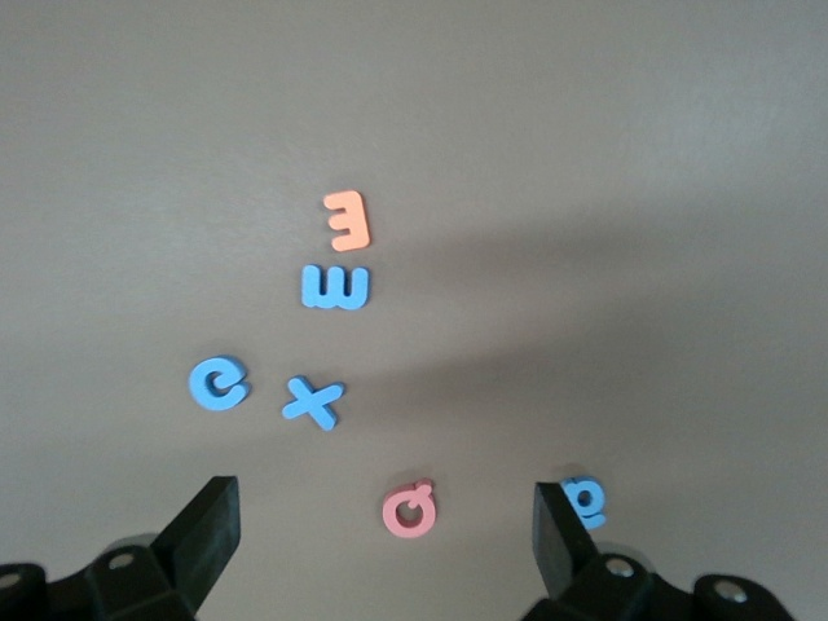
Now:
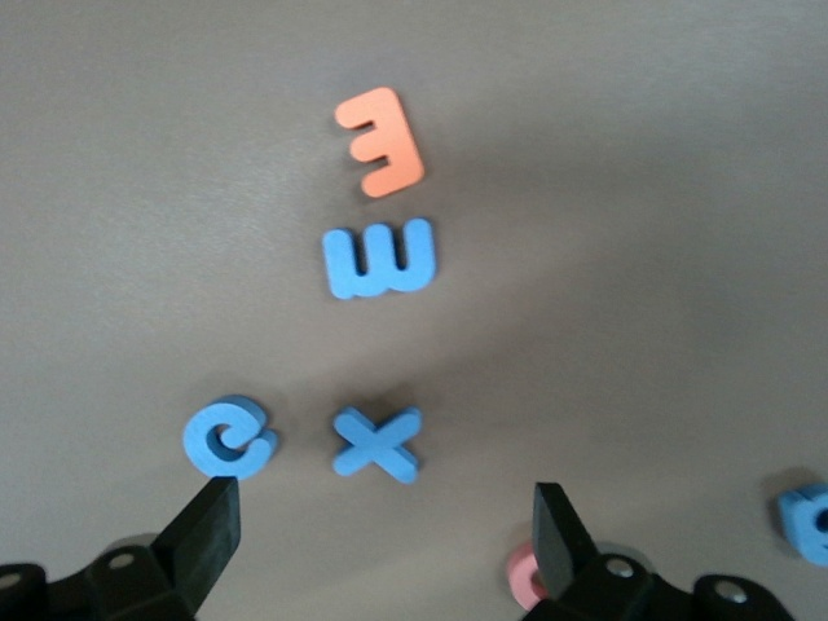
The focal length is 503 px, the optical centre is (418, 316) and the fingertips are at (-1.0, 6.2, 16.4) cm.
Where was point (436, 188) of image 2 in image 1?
[376, 252]
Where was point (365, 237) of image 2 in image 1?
[328, 272]
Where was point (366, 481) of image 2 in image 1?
[300, 424]
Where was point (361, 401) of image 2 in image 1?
[308, 372]
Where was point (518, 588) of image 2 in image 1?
[386, 516]
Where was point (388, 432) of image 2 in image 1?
[321, 395]
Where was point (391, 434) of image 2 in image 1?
[322, 396]
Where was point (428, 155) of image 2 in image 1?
[374, 233]
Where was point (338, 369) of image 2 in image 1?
[296, 349]
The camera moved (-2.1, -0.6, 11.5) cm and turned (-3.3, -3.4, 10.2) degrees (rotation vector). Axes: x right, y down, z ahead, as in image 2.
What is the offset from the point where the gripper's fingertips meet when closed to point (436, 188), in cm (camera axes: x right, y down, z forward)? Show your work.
Match in image 1: (376, 252)
Lens distortion: small
With the camera's turn undone = (376, 252) rotated by (3.3, 3.4, -10.2) degrees = (392, 229)
Shift in x = 392 - 436 = -44 px
Pixels from centre = 392 - 418 = -26 px
Depth = (focal length · move right - pixels from centre · move ahead) / shift = (503 · (-2.1) - (-26) · 11.5) / (-44) = (-1056.3 - (-299)) / (-44) = -757.3 / (-44) = 17.2 cm
Right of the camera = (x - centre x) · depth / focal length = (436 - 418) · 17.2 / 503 = 0.6 cm
Down from the camera = (y - centre y) · depth / focal length = (188 - 316) · 17.2 / 503 = -4.4 cm
Offset = (right, down, depth) - fingertips = (0.6, -4.4, 17.2) - (-1.0, 6.2, 16.4) = (1.6, -10.6, 0.8) cm
Is that point where the fingertips would close? no
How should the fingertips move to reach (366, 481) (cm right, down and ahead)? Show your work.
Match in image 1: (300, 424)
Lens distortion: small
With the camera's turn undone = (300, 424) rotated by (3.3, 3.4, -10.2) degrees = (350, 409)
Shift in y = 409 - 481 = -72 px
Pixels from centre = 409 - 316 = 93 px
Depth = (focal length · move down - pixels from centre · move ahead) / shift = (503 · (-0.6) - 93 · 11.5) / (-72) = (-301.8 - 1069.5) / (-72) = -1371.3 / (-72) = 19.0 cm
Right of the camera = (x - centre x) · depth / focal length = (366 - 418) · 19.0 / 503 = -2.0 cm
Down from the camera = (y - centre y) · depth / focal length = (481 - 316) · 19.0 / 503 = 6.2 cm
Offset = (right, down, depth) - fingertips = (-2.0, 6.2, 19.0) - (-1.0, 6.2, 16.4) = (-1.0, 0.0, 2.6) cm
Is that point where the fingertips would close? no
